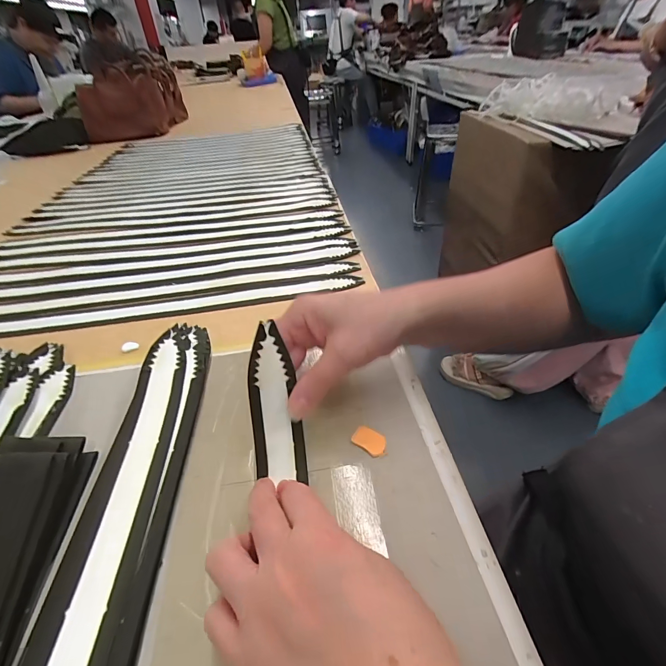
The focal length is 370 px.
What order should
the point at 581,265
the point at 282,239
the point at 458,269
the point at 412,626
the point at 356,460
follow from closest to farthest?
the point at 412,626 < the point at 356,460 < the point at 581,265 < the point at 282,239 < the point at 458,269

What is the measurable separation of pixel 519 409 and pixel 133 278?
90.2 centimetres

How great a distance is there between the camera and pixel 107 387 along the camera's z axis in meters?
0.344

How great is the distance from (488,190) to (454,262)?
345 mm

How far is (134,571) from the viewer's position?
0.210 meters

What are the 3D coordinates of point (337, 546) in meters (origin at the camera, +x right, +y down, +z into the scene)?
(0.002, 0.102, 0.175)

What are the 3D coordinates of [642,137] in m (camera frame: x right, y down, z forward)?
(0.617, -0.390, 0.734)

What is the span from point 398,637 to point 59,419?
314mm

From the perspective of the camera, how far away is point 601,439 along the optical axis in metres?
0.204

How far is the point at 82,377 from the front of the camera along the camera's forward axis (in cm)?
35.4

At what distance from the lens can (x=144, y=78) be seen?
129.3 cm

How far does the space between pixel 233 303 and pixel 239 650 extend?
328mm

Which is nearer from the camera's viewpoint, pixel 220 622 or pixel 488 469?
pixel 220 622

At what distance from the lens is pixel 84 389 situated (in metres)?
0.345

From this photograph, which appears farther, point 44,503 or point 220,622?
point 44,503

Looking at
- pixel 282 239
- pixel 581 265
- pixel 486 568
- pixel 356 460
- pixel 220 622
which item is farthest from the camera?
pixel 282 239

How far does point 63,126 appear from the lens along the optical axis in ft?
3.827

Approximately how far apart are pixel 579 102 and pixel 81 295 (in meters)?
1.455

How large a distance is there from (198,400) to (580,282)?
1.096 feet

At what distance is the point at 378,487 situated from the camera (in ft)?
0.839

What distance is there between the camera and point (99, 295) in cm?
45.8

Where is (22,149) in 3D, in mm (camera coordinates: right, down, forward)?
(-984, -580, 1166)
